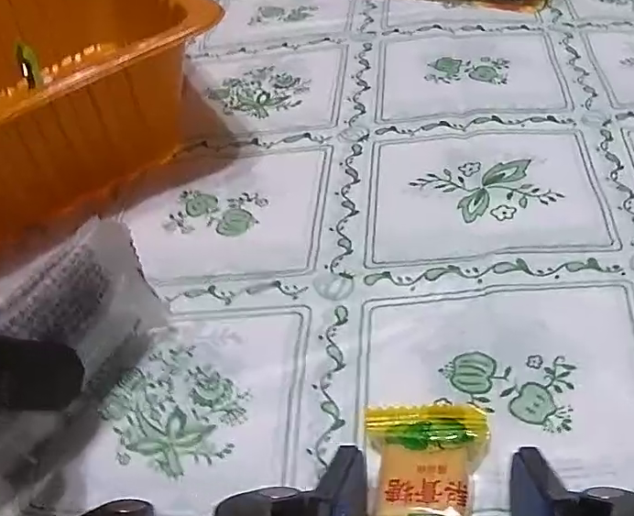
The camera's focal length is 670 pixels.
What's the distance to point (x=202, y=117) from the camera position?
About 31.6 cm
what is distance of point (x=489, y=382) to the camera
About 18.5 cm
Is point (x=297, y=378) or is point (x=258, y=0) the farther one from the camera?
Point (x=258, y=0)
